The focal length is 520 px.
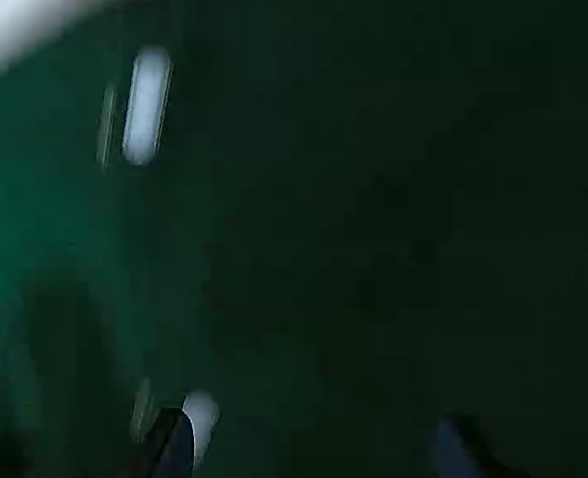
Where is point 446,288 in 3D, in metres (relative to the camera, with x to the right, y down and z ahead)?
(0.059, 0.019, 0.192)

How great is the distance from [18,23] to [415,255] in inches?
11.03

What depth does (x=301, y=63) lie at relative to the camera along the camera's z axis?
0.203 metres

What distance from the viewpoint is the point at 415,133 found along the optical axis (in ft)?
0.622

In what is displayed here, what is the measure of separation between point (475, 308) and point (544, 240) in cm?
3.8

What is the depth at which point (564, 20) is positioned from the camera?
0.527ft

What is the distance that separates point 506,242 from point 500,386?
5.8 centimetres

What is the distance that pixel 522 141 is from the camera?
175 millimetres

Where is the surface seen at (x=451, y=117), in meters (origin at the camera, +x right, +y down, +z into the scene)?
(0.059, -0.047, 0.184)

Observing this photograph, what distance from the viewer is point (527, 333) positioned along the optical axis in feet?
0.597

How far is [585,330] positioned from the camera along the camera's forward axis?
0.571ft

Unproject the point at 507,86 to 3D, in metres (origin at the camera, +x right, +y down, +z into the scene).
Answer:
(0.079, -0.059, 0.174)

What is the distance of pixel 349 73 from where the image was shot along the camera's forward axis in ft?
0.644

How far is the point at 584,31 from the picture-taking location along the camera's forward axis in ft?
0.520

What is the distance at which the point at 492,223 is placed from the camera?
0.183 meters

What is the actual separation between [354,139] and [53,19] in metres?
0.199
